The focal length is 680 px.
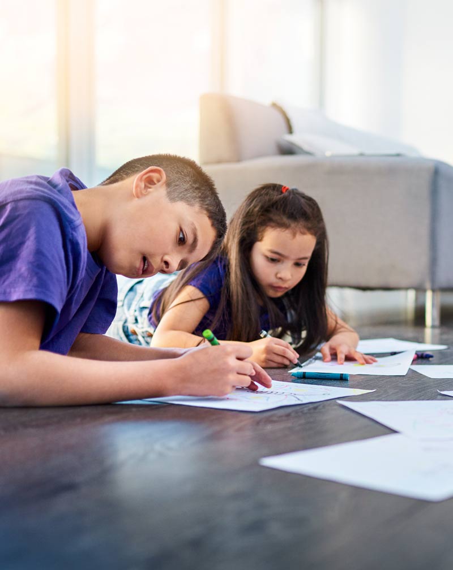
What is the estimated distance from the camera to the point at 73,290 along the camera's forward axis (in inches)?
36.9

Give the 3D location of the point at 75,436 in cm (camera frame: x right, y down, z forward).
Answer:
(-16, 16, 73)

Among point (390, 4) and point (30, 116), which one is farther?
point (390, 4)

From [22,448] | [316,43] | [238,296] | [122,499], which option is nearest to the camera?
[122,499]

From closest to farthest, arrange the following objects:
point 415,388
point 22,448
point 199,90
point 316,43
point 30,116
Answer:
1. point 22,448
2. point 415,388
3. point 30,116
4. point 199,90
5. point 316,43

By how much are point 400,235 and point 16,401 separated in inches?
77.0

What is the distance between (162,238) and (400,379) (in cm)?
50

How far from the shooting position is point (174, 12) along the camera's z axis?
3.76 m

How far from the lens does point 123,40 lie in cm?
339

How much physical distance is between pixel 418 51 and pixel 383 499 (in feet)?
18.2

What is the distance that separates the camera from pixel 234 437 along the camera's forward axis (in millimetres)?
727

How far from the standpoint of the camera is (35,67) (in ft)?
9.58

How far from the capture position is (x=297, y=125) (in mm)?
3053

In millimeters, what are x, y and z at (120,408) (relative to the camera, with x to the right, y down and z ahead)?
(-134, 157, 862)

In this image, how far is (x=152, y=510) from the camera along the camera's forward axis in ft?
1.64

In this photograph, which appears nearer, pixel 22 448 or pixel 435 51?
pixel 22 448

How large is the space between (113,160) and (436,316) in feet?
5.75

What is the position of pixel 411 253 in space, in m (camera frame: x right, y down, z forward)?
(0.69, -0.12, 2.52)

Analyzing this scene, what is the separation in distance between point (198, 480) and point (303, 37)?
486cm

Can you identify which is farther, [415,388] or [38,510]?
[415,388]

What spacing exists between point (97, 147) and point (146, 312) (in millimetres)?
1703

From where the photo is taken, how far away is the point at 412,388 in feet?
3.56

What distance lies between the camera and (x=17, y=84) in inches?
112
